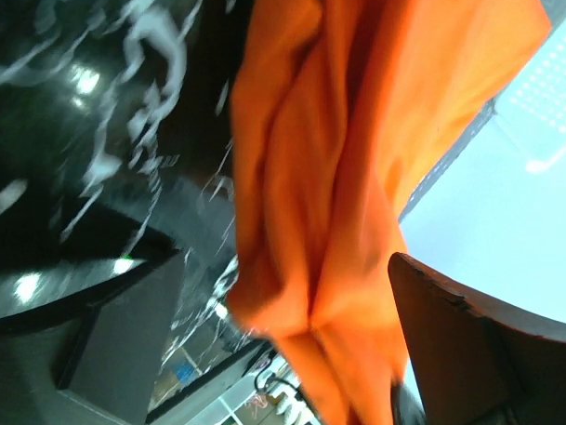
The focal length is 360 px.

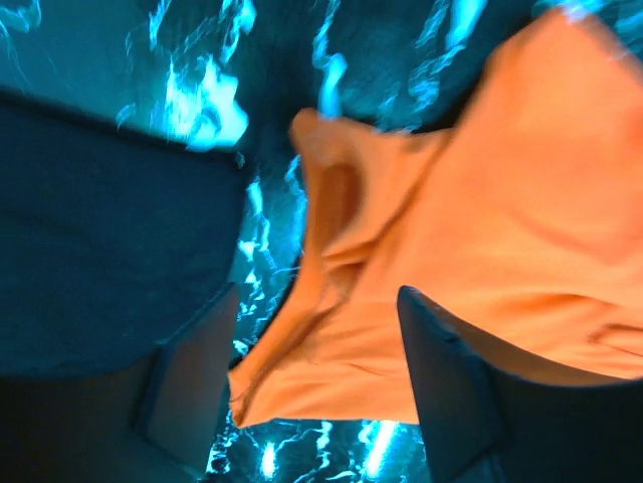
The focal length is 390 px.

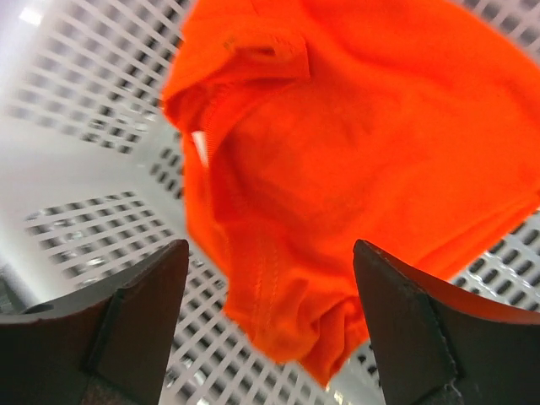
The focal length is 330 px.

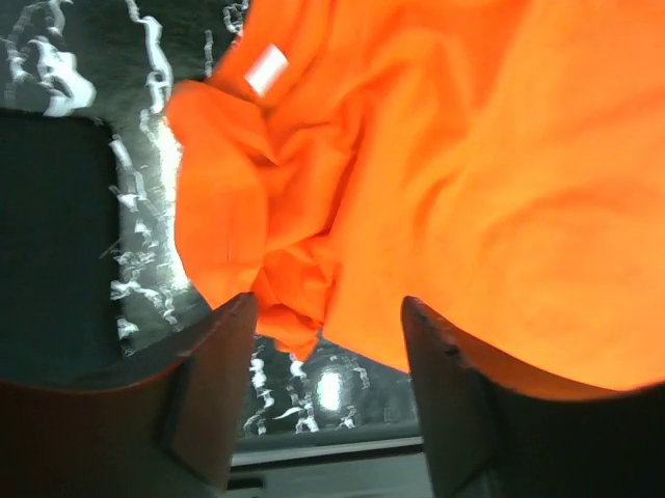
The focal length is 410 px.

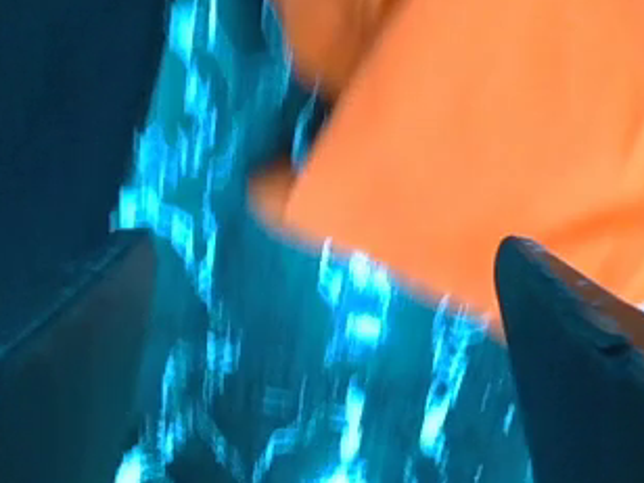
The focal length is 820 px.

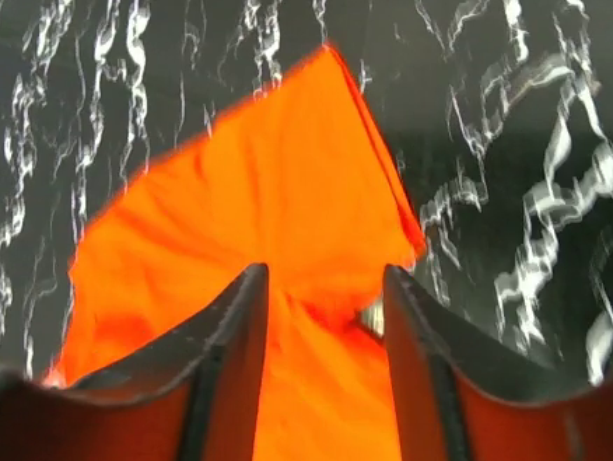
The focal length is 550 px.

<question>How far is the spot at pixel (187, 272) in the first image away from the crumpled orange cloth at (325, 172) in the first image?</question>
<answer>0.097 m</answer>
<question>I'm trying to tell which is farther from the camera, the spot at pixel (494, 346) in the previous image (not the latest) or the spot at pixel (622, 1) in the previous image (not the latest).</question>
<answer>the spot at pixel (494, 346) in the previous image (not the latest)</answer>
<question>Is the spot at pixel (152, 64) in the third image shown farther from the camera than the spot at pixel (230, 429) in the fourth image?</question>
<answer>yes</answer>
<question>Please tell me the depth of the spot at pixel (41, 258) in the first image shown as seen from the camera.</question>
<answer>0.100 m</answer>
